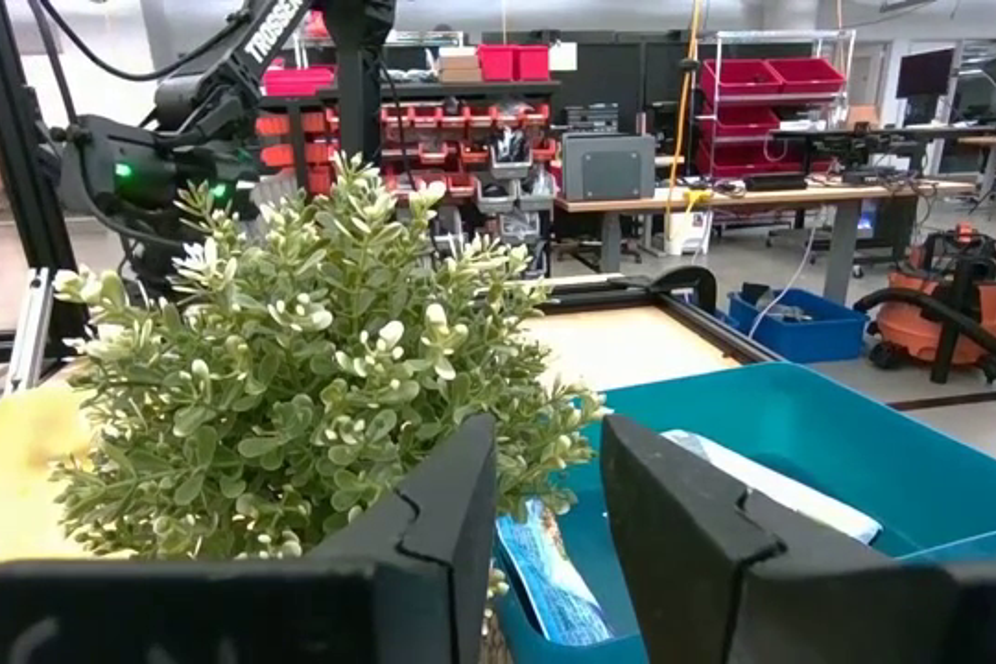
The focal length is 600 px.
Q1. Does the end effector need a leftward or rightward shift to align with the bushy green plant? Reply in plain English.
A1. Left, judging by the image.

Q2. Compute the left/right, up/down and forward/back components of the move to the blue plastic tray at (961,508), in the hand frame. Roughly is fine. Reply in plain English.
A2. Shift 9 in to the right, 5 in down and 6 in forward.

Q3. how much further forward from fingertips to the bushy green plant
Roughly is fine. Reply in plain English.
A3. Estimated 2 in.

